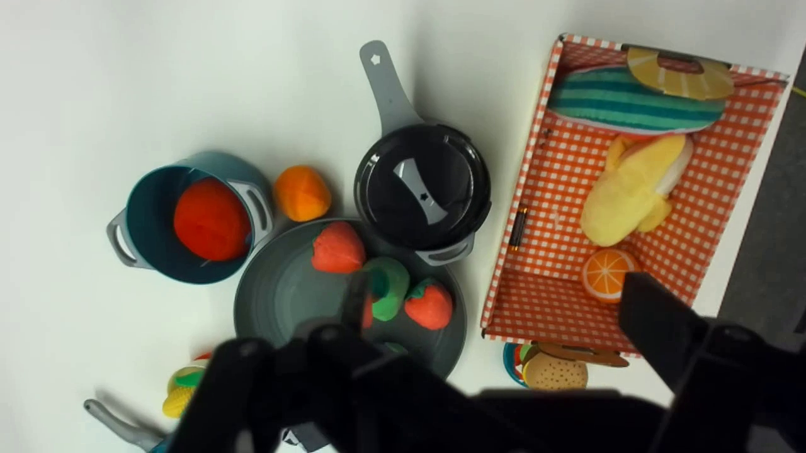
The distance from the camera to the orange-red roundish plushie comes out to 415 mm.
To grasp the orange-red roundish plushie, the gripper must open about 78 mm.
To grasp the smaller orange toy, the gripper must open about 52 mm.
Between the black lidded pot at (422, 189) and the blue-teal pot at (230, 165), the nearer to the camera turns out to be the black lidded pot.
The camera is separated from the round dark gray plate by 506 mm.
